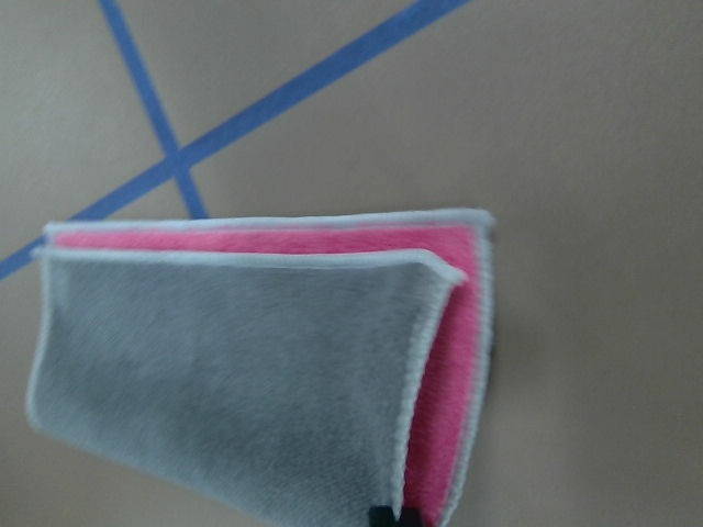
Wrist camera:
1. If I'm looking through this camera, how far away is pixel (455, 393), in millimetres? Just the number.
184
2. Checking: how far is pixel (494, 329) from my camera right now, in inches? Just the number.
7.6
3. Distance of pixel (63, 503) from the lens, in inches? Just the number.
12.4
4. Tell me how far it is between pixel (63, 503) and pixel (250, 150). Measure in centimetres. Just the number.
25.7
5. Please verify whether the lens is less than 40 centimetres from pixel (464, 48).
yes
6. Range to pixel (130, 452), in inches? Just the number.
10.2
